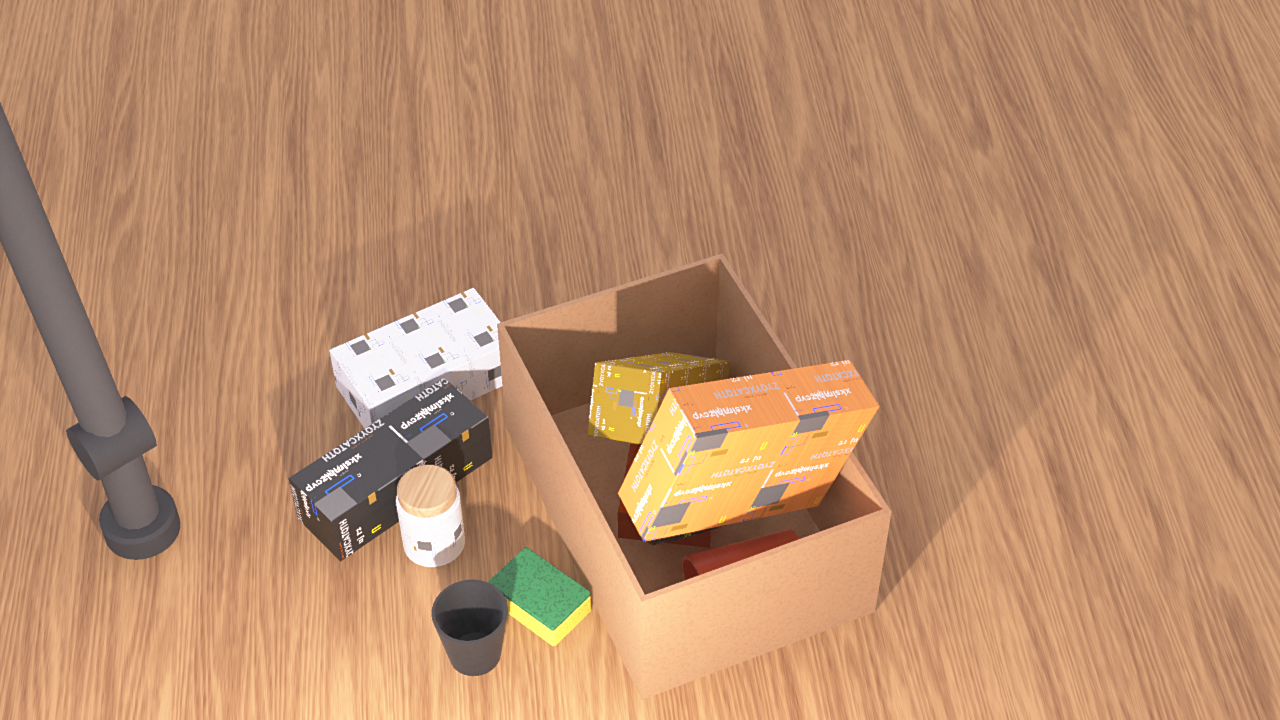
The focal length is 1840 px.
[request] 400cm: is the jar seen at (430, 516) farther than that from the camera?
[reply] no
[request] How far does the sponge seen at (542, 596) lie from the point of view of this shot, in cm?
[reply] ~186cm
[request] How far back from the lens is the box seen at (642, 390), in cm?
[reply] ~184cm
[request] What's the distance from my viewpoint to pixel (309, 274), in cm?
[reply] ~221cm
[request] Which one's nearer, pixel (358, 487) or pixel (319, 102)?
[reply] pixel (358, 487)
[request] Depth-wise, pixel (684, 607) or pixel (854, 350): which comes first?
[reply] pixel (684, 607)
